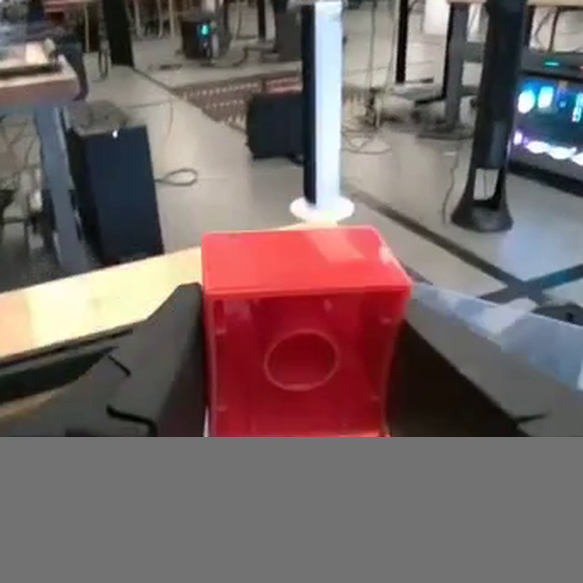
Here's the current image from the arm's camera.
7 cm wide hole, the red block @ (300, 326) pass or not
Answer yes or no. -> Yes.
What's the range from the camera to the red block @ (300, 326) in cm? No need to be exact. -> About 9 cm.
